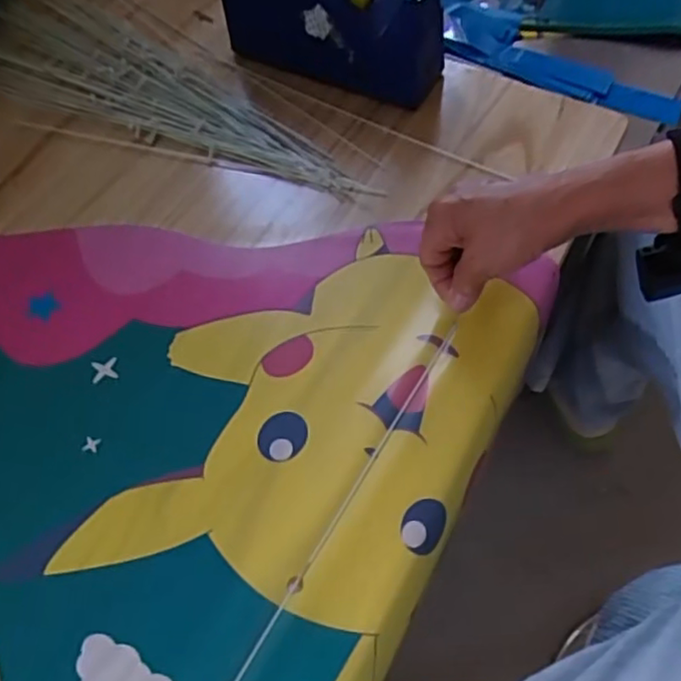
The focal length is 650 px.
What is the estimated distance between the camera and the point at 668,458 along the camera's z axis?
896 mm

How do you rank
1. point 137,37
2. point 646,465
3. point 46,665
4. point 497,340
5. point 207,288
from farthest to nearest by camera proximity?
point 646,465, point 137,37, point 207,288, point 497,340, point 46,665

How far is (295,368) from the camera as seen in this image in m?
0.49

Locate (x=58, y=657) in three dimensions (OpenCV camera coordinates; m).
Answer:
(-0.169, 0.193, 0.401)

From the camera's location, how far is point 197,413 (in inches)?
19.09

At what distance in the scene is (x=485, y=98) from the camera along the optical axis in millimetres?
610

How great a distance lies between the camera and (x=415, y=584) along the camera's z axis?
1.339 feet

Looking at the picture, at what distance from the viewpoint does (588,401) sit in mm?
869

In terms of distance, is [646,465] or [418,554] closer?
[418,554]

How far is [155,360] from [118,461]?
8.0 centimetres

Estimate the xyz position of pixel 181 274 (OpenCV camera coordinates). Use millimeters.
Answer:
(-125, -51, 541)

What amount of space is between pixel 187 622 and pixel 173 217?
1.149 feet

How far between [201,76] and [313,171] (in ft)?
0.54

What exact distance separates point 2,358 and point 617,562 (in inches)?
32.53

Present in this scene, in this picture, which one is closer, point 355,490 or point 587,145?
point 355,490

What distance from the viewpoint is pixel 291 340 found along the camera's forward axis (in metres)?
0.50

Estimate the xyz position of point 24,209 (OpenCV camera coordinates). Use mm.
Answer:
(-271, -112, 604)

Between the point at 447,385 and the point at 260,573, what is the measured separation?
178mm

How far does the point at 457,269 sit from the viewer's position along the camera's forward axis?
0.46 metres

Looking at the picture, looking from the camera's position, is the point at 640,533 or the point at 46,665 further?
the point at 640,533

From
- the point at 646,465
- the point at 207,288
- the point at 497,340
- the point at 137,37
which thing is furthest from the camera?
the point at 646,465

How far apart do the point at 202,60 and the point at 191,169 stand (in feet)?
0.47

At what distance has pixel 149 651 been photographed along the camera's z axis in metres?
0.40
